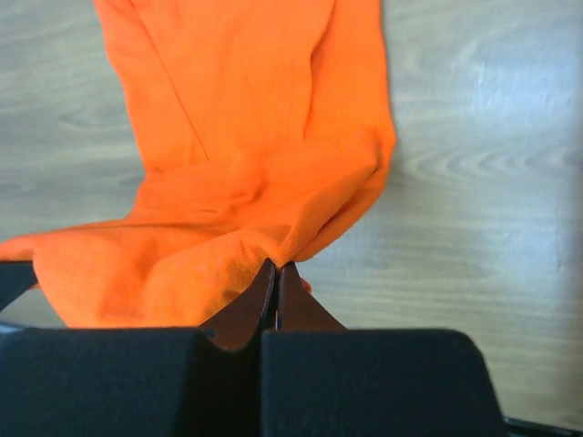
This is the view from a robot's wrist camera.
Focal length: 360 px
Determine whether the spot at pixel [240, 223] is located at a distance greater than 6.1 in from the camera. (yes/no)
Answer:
yes
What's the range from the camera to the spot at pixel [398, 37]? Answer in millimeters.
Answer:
239
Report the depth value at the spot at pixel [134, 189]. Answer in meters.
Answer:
0.34
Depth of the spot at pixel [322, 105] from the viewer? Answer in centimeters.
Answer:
26
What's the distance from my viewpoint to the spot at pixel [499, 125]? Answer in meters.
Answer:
0.23
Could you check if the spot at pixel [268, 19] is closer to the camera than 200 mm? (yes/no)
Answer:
no
